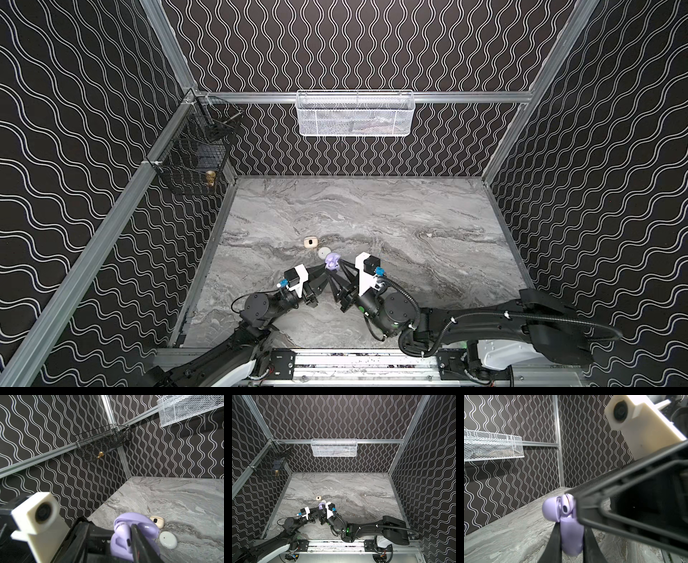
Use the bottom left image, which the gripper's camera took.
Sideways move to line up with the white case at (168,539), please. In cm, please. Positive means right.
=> 18.4
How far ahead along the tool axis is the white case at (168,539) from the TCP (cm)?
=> 11.5
